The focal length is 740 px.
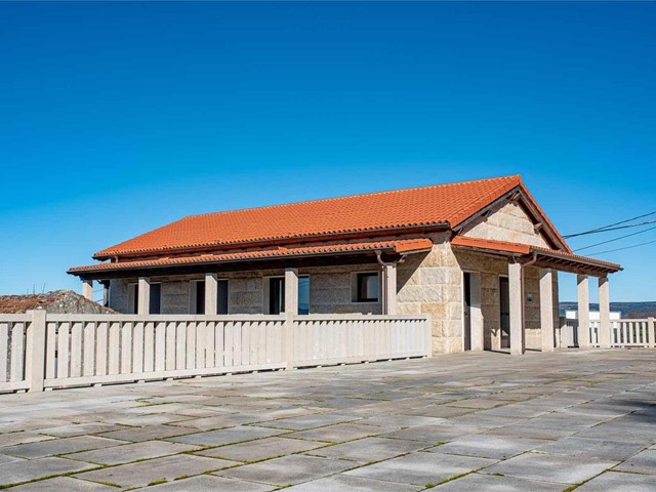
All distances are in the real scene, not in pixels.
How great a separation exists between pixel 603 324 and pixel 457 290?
22.5ft

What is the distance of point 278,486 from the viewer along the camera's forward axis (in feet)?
12.5

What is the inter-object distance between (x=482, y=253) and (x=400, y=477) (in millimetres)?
15597

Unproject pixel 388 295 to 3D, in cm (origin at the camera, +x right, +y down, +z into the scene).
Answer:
(141, 115, 1709)

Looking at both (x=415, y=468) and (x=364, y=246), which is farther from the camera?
(x=364, y=246)

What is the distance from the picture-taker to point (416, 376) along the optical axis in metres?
10.8

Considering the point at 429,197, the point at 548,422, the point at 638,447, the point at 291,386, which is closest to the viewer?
the point at 638,447

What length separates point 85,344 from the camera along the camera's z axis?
9.06 meters

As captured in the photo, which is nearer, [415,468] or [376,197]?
[415,468]

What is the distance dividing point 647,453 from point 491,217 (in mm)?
16172

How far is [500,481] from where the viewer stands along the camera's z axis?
3.89m

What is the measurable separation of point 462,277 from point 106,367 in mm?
10954

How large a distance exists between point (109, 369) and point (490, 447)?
590 cm

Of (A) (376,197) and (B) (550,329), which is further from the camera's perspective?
(A) (376,197)

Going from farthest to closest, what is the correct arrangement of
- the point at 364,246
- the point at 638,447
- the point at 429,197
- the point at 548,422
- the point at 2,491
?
1. the point at 429,197
2. the point at 364,246
3. the point at 548,422
4. the point at 638,447
5. the point at 2,491

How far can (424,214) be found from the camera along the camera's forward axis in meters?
19.4

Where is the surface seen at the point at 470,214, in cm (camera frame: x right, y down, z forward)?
(361, -79, 1864)

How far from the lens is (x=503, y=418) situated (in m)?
6.24

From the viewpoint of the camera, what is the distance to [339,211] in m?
23.6

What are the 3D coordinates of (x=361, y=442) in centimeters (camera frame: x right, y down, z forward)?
(23, 136, 510)

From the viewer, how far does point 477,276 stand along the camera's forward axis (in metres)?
19.3

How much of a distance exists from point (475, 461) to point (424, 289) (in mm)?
13818

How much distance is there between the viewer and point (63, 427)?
5746 millimetres
